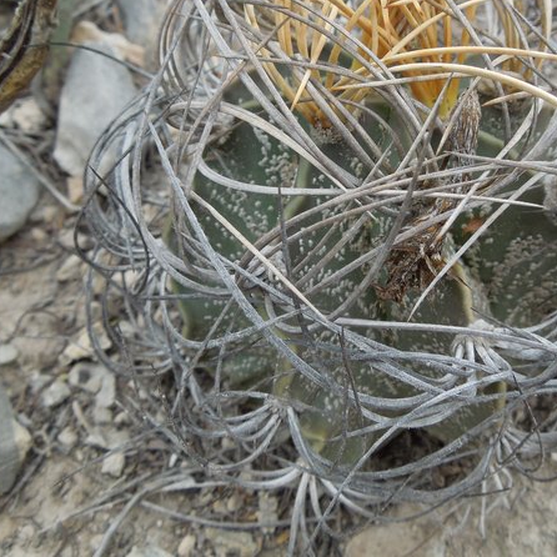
* **depth at the pebble at pixel (90,105):** 36 centimeters.
